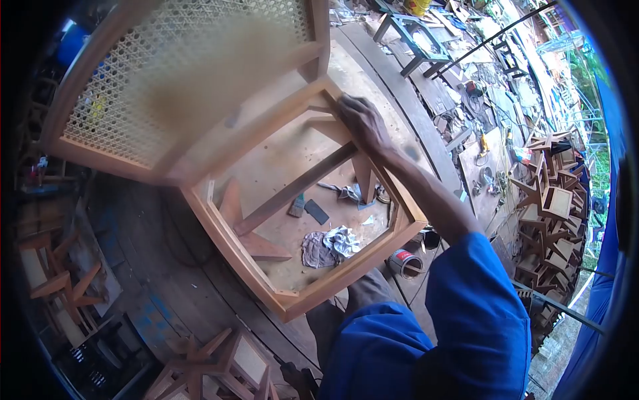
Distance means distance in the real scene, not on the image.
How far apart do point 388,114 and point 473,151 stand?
1.392m

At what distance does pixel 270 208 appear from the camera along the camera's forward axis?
1.864 feet

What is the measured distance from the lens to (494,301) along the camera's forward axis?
153mm

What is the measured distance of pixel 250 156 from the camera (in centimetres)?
91.8

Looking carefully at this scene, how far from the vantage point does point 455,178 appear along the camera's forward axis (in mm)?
1406

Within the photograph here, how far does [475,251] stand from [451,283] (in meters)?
0.064

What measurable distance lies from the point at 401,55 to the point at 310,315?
7.146 ft

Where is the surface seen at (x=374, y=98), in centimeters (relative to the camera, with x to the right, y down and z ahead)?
(27.5, -54.0, 91.6)

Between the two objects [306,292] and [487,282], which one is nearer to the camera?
[487,282]

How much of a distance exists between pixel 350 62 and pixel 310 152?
0.551 metres

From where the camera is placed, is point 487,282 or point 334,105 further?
point 334,105

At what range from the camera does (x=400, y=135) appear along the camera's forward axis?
0.934 metres

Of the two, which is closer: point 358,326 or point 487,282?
point 487,282

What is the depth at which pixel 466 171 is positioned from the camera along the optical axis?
1.567 m

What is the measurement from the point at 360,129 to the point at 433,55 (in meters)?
1.435

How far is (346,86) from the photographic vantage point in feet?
2.964

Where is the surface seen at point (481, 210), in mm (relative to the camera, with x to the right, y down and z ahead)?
(1676, 63, 1638)

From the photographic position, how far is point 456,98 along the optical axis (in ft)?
5.155

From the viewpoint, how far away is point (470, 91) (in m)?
1.545

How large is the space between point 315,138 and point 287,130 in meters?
0.136

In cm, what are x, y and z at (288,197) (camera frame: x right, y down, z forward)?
(-8.7, -2.0, 56.1)
